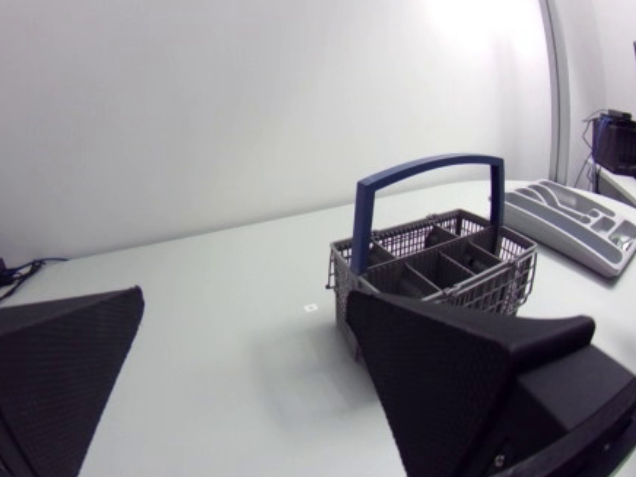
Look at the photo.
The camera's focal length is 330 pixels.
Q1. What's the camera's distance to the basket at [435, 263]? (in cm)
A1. 38.2 cm

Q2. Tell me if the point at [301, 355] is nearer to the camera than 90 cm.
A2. yes

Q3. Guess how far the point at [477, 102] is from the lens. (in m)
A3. 0.949 m

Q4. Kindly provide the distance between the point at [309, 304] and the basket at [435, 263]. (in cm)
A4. 19.3 cm

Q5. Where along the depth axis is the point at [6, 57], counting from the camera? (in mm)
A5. 410 mm

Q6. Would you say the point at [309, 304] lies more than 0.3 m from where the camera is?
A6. yes

